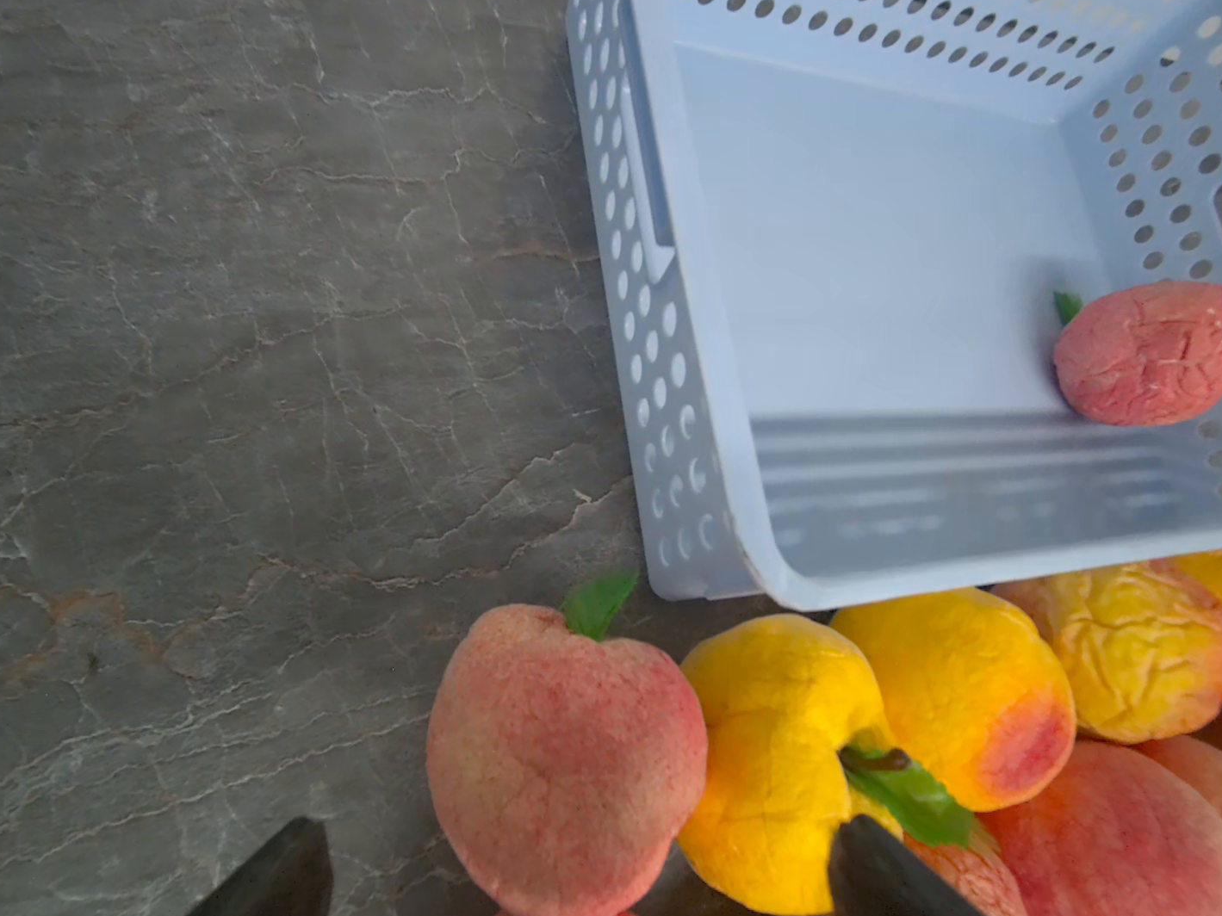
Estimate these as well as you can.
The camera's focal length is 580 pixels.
how wide would u say the fuzzy pink peach at 567,739 is
1: 6.2 centimeters
2: 11.2 centimeters

1

What's the 3D distance the fuzzy pink peach at 567,739 to the basket at 866,166?
1: 14.2 centimeters
2: 63.2 centimeters
3: 29.9 centimeters
4: 6.7 centimeters

3

